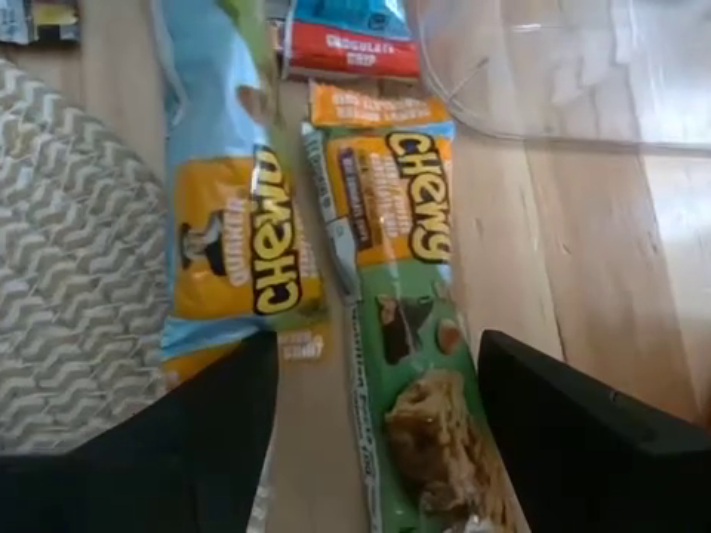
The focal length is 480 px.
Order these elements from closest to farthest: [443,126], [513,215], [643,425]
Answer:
[643,425], [443,126], [513,215]

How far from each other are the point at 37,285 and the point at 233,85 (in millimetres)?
57

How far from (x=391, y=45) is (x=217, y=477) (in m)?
0.11

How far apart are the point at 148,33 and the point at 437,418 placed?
10.8cm

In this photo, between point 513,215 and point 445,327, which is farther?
point 513,215

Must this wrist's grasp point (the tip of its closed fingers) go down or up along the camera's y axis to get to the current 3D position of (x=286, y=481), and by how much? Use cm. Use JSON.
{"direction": "down", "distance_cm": 2.8}

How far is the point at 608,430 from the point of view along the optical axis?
0.208 ft

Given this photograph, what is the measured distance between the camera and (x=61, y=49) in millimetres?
103

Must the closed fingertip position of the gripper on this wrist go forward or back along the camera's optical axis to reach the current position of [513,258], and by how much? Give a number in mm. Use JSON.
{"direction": "forward", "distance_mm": 25}

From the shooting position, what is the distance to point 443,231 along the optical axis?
0.10 m

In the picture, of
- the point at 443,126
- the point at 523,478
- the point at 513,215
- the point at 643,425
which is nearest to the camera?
the point at 643,425

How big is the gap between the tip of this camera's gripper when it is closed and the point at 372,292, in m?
0.02

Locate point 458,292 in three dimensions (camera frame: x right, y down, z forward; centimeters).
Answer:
(2.7, 0.7, 12.6)

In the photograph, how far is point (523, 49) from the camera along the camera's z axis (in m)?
0.15

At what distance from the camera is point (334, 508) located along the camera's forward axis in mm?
106

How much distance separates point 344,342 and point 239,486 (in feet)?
0.14

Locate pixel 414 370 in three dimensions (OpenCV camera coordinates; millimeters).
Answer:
(12, 21, 97)

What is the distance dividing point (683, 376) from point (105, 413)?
0.15 metres

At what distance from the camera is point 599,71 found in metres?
0.16

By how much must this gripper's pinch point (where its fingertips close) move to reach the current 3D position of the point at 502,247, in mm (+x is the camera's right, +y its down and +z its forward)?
(34, -24, 24)

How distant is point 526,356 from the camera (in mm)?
89

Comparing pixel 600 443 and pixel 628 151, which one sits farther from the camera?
pixel 628 151

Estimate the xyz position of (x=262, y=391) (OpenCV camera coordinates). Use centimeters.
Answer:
(-1.7, 2.3, 8.8)

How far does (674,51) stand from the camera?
0.561 ft

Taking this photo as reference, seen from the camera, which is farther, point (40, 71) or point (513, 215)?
point (513, 215)

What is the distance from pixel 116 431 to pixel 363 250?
5.7cm

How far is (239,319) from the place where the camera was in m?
0.10
